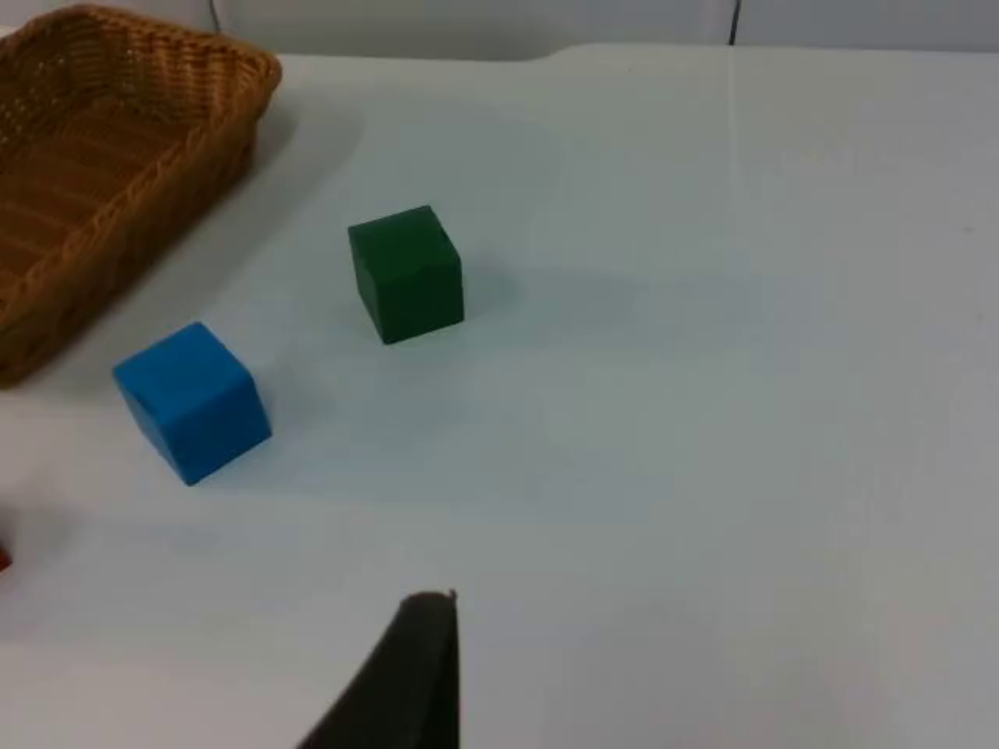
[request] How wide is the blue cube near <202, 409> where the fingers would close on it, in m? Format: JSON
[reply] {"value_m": 0.060}
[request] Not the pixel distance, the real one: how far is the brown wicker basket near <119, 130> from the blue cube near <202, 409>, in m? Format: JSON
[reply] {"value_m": 0.303}
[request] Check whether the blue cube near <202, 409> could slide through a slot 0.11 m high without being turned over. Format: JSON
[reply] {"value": true}
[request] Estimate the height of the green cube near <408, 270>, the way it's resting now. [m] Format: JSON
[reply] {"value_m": 0.050}
